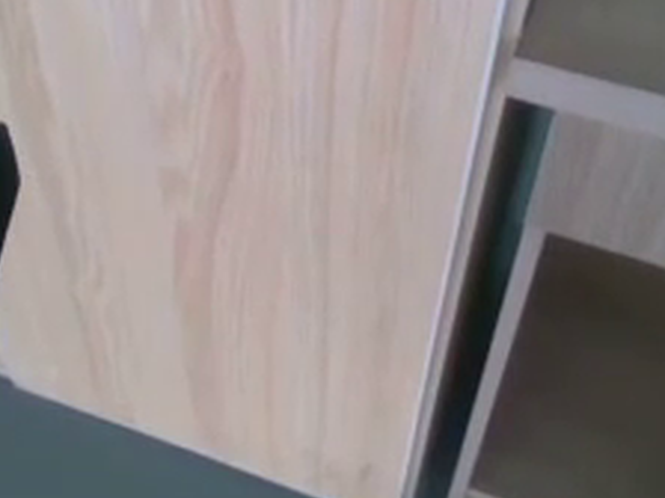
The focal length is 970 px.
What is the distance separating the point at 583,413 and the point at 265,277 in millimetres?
444

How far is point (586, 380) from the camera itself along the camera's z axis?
107.2cm

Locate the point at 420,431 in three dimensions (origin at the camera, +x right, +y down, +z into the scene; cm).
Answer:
(7.7, 16.5, 89.1)

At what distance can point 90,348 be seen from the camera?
39.29 inches

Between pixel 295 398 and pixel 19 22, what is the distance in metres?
0.432

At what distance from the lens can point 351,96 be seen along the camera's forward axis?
0.597 meters

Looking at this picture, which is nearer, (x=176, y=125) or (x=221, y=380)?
(x=176, y=125)

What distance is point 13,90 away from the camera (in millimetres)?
719

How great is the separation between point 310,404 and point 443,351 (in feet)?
0.582

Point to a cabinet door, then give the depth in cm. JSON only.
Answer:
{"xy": [212, 87], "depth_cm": 63.8}

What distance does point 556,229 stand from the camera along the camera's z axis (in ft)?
2.098

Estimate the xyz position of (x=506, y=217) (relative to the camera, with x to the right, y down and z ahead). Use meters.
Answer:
(0.129, -0.023, 0.738)

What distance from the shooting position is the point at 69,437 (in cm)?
117.4

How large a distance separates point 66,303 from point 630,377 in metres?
0.601

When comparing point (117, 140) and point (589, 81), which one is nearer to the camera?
point (589, 81)

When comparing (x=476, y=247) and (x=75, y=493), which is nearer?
(x=476, y=247)

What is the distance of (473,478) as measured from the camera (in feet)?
3.316

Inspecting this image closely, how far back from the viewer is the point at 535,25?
0.548 m
